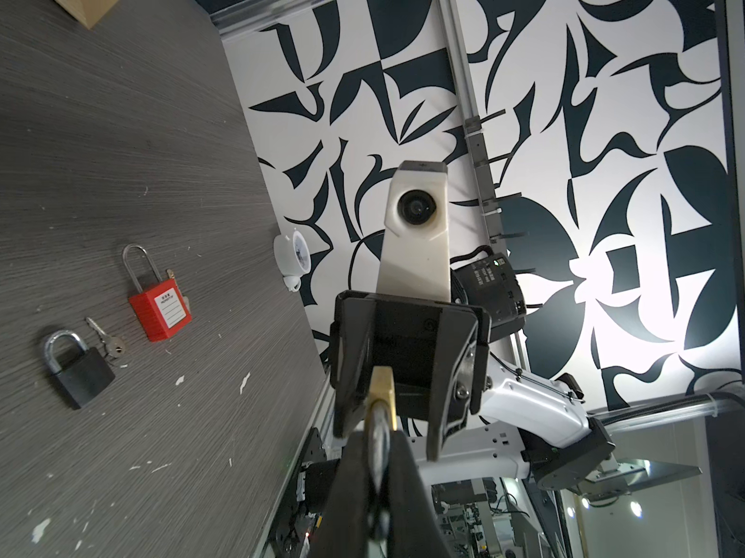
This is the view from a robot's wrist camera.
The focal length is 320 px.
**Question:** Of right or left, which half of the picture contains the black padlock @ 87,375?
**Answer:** left

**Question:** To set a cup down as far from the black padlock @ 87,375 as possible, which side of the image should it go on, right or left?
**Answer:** right

